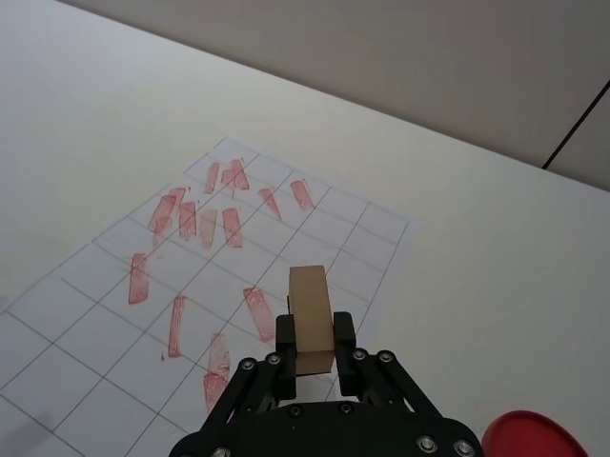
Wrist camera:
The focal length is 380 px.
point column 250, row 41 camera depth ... 450 mm
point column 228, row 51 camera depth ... 470 mm
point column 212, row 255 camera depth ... 280 mm
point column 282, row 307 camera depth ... 261 mm
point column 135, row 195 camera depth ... 305 mm
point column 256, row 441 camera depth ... 101 mm
